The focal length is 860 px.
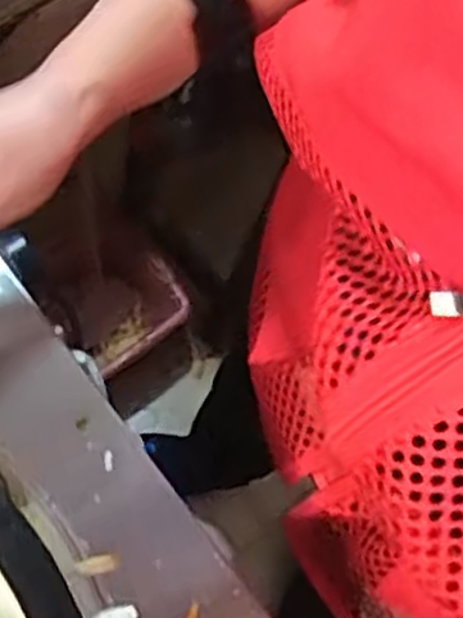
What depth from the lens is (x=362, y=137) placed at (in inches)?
12.00

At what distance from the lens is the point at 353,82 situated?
0.30 metres

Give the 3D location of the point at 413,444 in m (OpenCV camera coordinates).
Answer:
(0.061, 0.045, 0.315)

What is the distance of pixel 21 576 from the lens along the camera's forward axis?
0.42 metres

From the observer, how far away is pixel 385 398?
12.50 inches

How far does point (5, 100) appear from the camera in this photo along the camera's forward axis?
0.38 meters

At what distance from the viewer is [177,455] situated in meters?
1.23

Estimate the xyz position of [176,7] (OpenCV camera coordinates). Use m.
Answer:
(-0.025, -0.142, 0.392)

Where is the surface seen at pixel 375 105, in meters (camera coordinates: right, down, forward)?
(0.048, -0.068, 0.290)

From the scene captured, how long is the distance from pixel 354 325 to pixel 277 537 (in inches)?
38.24

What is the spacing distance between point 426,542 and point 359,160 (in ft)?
0.45

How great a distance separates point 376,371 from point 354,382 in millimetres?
11

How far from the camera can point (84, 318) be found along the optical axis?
4.247 feet

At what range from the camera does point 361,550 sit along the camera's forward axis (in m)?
0.47

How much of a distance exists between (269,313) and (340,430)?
0.659 feet

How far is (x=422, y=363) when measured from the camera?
0.31 meters

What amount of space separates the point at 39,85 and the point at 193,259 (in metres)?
1.06
